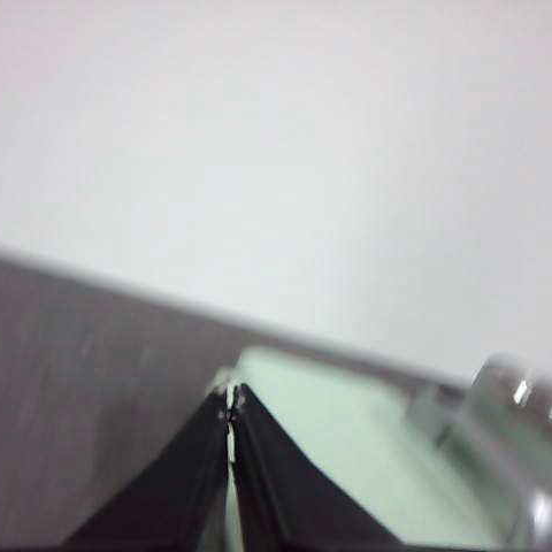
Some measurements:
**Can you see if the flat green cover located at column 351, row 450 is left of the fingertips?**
nope

